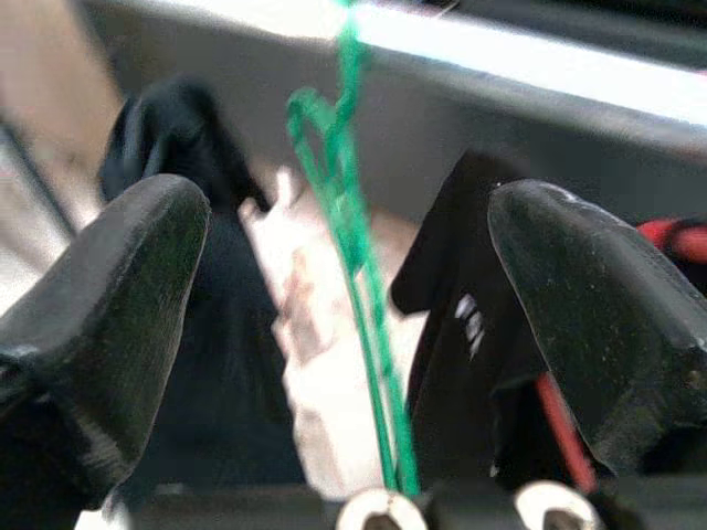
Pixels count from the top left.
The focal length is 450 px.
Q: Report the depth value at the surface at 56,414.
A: 0.057 meters.
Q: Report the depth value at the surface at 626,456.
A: 0.065 meters.
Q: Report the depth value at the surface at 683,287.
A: 0.061 meters.
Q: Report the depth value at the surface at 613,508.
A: 0.054 meters.
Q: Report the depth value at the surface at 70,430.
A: 0.059 meters.
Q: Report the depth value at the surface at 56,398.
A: 0.056 meters.
